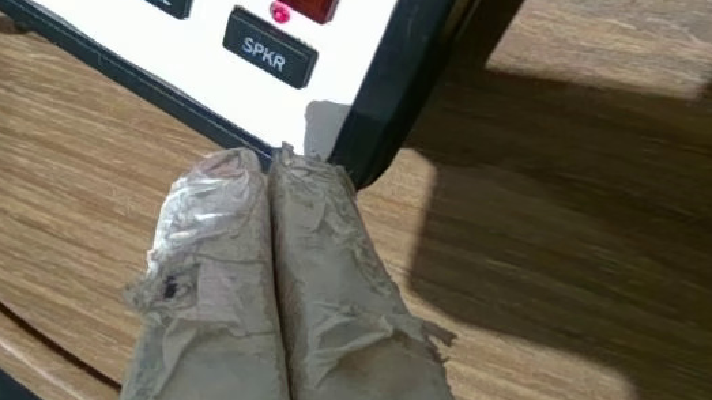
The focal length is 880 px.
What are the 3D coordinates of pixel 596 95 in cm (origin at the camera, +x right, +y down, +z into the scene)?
(3.7, -1.6, 15.2)

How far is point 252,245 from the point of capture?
0.323ft

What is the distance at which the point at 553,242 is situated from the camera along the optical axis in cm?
16.6

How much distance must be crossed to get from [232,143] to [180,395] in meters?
0.072

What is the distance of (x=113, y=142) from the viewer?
19.4 centimetres

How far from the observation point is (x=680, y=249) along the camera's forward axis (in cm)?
15.8

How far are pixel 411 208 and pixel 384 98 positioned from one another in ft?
0.161

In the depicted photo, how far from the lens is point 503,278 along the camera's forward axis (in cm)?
17.4

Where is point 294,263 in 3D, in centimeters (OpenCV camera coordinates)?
(-0.7, 0.7, 9.8)

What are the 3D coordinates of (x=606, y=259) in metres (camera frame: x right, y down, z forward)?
(0.042, 0.011, 0.164)

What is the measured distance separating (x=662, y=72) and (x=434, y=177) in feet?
0.139

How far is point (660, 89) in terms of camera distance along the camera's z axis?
147 mm

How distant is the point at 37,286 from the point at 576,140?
0.146 meters

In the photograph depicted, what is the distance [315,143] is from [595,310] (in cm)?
6.5

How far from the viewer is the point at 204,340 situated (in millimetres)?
85

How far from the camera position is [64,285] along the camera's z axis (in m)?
0.224

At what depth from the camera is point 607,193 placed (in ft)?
0.521
